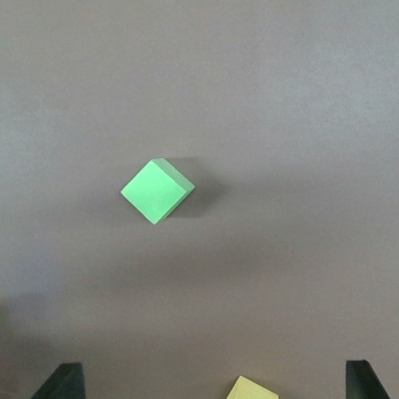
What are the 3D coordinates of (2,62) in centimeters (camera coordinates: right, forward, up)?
(-26.8, 64.0, 18.8)

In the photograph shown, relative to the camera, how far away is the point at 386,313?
58.0cm

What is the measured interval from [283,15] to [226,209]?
0.853 feet

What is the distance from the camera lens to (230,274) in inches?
24.29

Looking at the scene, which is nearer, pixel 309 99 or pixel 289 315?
pixel 309 99

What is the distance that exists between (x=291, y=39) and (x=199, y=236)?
0.29 m

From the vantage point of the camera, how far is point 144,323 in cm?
65.5

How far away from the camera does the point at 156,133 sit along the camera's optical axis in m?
0.61

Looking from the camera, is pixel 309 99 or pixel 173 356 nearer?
pixel 309 99

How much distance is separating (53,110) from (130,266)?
24.2cm

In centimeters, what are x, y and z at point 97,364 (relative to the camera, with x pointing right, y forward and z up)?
(-15.1, 68.0, -25.0)

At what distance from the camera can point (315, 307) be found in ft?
1.97

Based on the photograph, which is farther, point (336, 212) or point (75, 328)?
point (75, 328)

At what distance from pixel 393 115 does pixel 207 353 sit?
0.42 m

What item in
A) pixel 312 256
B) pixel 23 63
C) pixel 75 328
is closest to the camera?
pixel 312 256

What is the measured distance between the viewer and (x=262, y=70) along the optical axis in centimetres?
56.9

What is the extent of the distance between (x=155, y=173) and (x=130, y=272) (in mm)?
172

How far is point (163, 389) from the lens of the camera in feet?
2.18

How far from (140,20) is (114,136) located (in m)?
0.15

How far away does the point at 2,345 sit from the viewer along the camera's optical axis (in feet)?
2.32

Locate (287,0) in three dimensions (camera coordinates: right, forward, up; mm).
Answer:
(110, 549, 249)

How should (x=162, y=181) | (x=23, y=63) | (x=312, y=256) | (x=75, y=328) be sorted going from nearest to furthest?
(x=162, y=181)
(x=312, y=256)
(x=23, y=63)
(x=75, y=328)

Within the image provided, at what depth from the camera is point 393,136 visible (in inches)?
21.49
